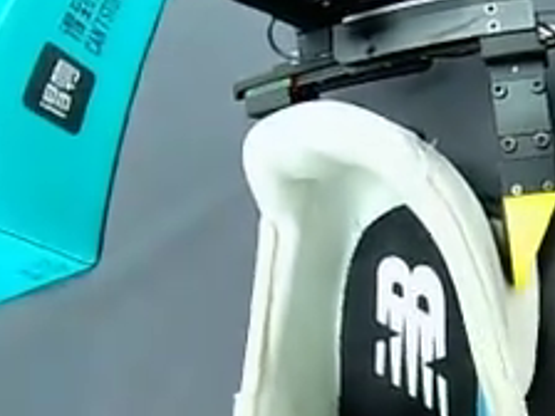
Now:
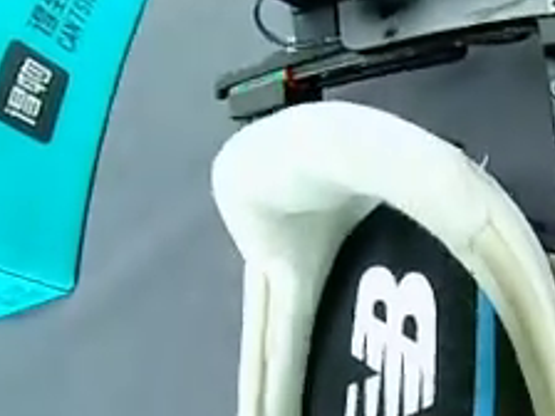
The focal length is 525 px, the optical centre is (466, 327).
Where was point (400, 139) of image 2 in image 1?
[363, 125]
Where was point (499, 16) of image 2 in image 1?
[451, 36]
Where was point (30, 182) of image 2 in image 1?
[61, 167]
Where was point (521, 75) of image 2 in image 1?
[470, 80]
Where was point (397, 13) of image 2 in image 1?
[376, 35]
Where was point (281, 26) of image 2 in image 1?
[287, 42]
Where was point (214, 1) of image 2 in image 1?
[224, 13]
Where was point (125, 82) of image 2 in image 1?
[143, 85]
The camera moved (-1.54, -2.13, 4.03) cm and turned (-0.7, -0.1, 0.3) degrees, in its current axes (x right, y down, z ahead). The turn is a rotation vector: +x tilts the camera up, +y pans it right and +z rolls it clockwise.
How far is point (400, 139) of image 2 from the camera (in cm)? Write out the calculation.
Same point in image 1: (363, 125)
Lens distortion: too large to triangulate
Depth ≈ 8.7 cm
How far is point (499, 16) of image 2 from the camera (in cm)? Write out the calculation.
Same point in image 1: (451, 36)
Lens distortion: too large to triangulate
Depth ≈ 12.0 cm
